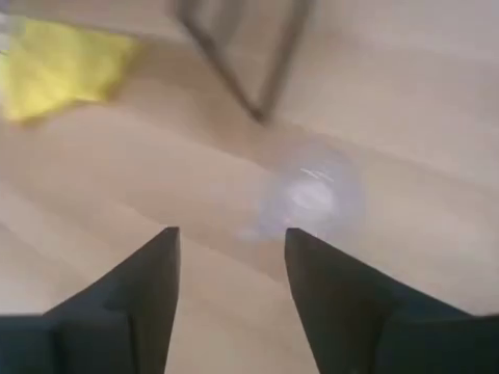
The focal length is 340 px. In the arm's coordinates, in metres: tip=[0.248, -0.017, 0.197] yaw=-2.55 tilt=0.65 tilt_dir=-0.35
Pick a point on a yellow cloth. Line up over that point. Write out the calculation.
Yellow cloth: pixel (64, 62)
Spot straight below the gripper: (320, 242)
Offset right in the image ≈ -0.280 m
Offset up in the image ≈ 0.212 m
Image right, in the arm's axes = (cos(yaw), sin(yaw)) = (cos(-2.55), sin(-2.55)) = (-0.830, -0.558)
Image up, in the arm's axes = (-sin(yaw), cos(yaw)) = (0.558, -0.830)
Move = offset right × image right + offset up × image up = -0.280 × (-0.830, -0.558) + 0.212 × (0.558, -0.830) = (0.351, -0.020) m
Target = tip + move = (0.248, -0.017) + (0.351, -0.020) = (0.599, -0.037) m
Distance to move = √(0.351² + (-0.020)²) = 0.352 m
Lined up before moving (within 0.02 m)? 0.352 ≥ 0.02, so no
